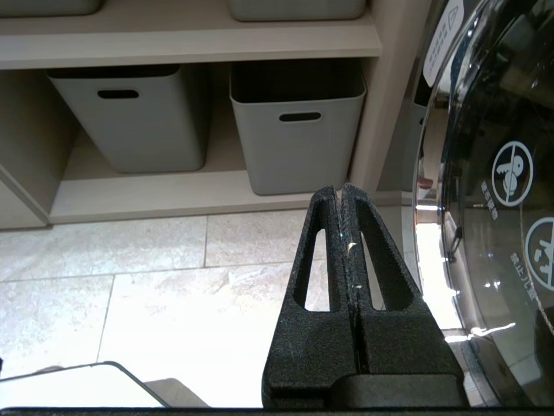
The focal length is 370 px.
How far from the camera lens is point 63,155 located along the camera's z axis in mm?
991

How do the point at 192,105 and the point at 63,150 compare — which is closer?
the point at 192,105

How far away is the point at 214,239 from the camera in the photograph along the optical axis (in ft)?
3.007

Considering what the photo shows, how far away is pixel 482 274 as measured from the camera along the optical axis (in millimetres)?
342

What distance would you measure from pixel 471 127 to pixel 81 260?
858mm

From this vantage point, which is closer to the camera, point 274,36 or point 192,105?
point 274,36

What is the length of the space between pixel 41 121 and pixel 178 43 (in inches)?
19.46

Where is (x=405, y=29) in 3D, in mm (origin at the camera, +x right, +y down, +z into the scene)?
(183, -254, 517)

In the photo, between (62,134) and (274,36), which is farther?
(62,134)

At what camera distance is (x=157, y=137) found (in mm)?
872

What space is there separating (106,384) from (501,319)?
0.482m

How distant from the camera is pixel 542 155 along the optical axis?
0.851ft

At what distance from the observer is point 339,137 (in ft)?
2.524

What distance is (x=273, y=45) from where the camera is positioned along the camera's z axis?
0.604 m

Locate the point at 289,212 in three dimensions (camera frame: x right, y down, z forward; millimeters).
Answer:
(35, 11, 954)

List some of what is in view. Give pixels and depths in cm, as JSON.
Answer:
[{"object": "washing machine door", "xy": [549, 190], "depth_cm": 25.4}]

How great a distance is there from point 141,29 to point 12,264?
620 mm

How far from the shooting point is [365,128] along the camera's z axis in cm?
73.3
